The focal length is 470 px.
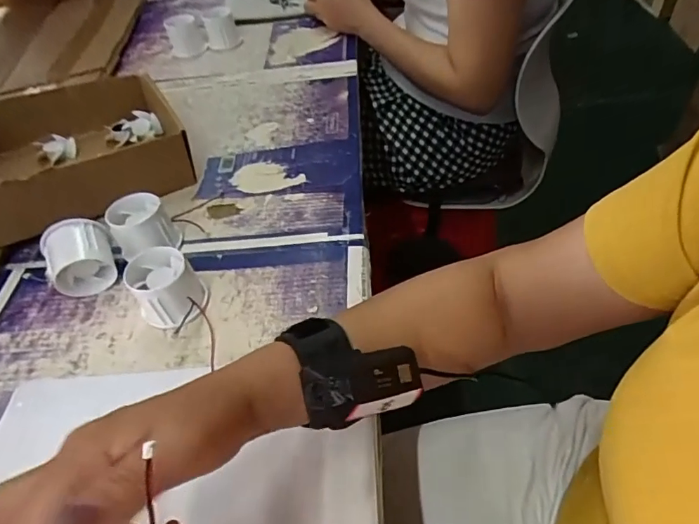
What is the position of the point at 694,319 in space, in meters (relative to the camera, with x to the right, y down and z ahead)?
(0.171, 0.028, 0.223)

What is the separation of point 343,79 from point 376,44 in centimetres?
11.6

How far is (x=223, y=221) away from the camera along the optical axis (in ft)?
1.705

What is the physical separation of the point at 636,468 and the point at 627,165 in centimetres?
165.1

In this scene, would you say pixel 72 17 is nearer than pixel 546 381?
No

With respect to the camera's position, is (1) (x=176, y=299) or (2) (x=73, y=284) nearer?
(1) (x=176, y=299)

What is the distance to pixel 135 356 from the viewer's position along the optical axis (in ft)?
1.363

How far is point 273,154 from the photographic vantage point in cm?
59.3

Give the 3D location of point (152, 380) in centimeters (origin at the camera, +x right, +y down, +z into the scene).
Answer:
(-16.1, 9.7, 39.8)

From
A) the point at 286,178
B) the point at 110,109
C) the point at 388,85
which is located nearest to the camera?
the point at 286,178

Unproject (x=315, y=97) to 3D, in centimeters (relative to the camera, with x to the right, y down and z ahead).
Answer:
(-4.7, -23.2, 67.0)

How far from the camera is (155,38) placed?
2.790 ft

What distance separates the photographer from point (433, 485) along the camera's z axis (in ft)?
1.451

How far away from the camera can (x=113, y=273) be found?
0.471m

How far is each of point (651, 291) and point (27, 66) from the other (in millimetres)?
1294

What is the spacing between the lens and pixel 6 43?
1.047 m

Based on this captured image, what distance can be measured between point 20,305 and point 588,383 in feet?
1.889

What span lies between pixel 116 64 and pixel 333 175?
19.34 inches

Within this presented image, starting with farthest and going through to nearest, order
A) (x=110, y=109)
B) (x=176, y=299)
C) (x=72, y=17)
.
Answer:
1. (x=72, y=17)
2. (x=110, y=109)
3. (x=176, y=299)

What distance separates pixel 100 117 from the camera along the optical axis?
0.634 m

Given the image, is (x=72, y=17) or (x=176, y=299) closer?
(x=176, y=299)

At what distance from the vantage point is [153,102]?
61.0 centimetres

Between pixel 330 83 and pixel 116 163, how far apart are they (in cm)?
32.4
